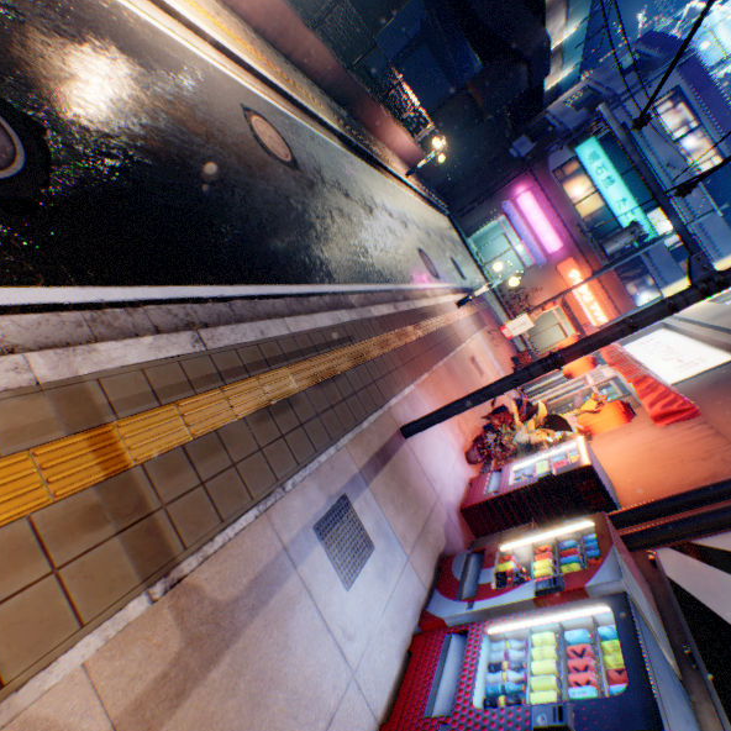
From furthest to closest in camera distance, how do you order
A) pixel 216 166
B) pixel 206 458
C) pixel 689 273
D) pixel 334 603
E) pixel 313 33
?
1. pixel 313 33
2. pixel 216 166
3. pixel 689 273
4. pixel 334 603
5. pixel 206 458

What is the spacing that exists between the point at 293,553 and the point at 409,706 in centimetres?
152

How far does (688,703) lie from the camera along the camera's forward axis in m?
3.05

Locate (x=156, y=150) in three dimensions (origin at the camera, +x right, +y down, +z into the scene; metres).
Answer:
(-2.62, -2.70, 4.86)

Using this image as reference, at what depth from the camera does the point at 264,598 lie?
9.91 ft

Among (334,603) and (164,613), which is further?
(334,603)

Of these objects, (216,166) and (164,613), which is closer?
(164,613)

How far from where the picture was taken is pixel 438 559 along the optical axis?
521 cm

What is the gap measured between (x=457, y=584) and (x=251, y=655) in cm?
253

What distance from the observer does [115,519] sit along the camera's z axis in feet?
8.09

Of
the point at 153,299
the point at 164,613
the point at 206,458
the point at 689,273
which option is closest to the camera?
the point at 164,613

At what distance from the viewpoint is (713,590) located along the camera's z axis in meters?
3.60

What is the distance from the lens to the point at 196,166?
213 inches

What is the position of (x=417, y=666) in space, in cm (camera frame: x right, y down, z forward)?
(47, 271, 365)

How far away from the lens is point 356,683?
3319 millimetres

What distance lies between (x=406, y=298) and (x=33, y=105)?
7.94 metres

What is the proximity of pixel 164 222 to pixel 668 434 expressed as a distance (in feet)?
27.3

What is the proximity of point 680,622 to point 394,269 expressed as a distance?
8976 millimetres

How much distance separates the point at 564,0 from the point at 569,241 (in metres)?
12.8

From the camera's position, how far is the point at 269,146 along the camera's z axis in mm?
7862

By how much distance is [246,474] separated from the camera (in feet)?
11.2

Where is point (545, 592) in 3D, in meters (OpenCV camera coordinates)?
(1.62, 2.04, 3.64)

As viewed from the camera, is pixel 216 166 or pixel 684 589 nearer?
pixel 684 589
